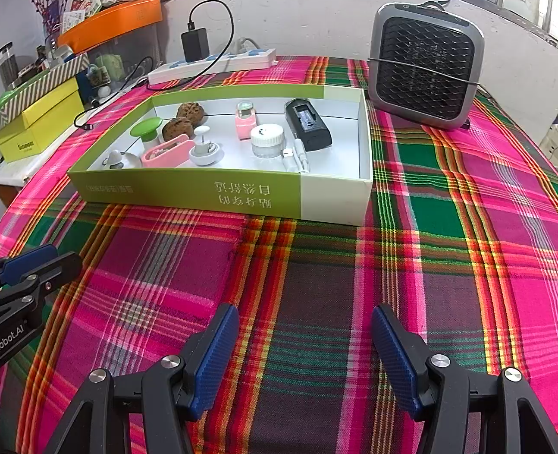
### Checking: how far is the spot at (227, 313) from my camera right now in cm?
around 10.3 centimeters

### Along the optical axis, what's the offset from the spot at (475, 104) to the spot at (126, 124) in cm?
around -8.2 centimeters

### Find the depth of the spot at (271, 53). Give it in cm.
around 40.1 centimeters

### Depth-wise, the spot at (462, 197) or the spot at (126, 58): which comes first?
the spot at (462, 197)

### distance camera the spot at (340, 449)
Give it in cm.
around 7.8 centimeters

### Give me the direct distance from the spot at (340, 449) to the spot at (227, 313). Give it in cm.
around 7.5 centimeters

